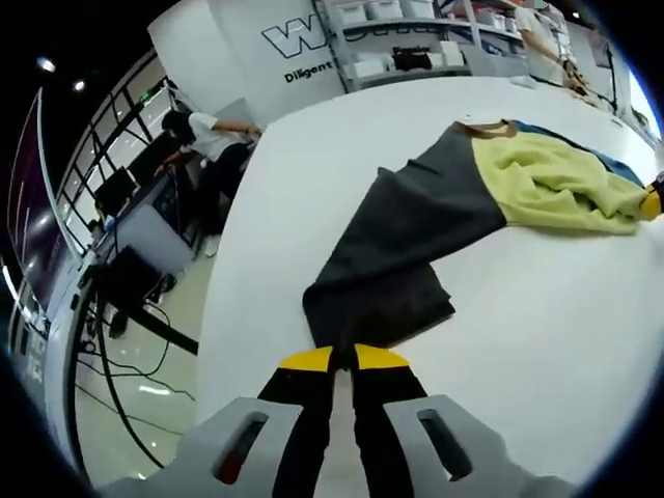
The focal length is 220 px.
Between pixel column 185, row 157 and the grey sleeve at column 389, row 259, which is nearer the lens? The grey sleeve at column 389, row 259
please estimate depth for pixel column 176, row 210 Roughly 143.8 cm
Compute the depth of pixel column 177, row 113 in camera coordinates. Roughly 113.9 cm
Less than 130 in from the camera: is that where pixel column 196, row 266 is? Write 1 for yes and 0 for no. 1
